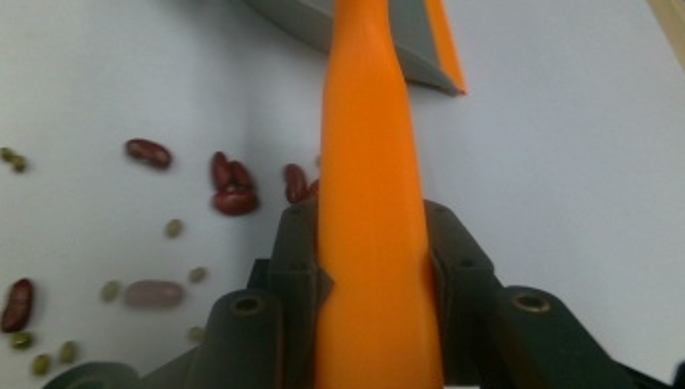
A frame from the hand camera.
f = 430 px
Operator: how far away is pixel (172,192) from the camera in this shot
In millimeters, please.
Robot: It's roughly 147 mm from the lens.
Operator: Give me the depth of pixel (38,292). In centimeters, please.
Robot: Depth: 11.9 cm.
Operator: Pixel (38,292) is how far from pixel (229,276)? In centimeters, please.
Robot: I'd say 5.4 cm.
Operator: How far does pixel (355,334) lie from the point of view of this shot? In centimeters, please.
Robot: 7.4 cm from the camera.
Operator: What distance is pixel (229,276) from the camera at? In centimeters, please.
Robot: Pixel (229,276) sits about 13.8 cm away.
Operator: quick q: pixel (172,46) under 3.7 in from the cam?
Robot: No
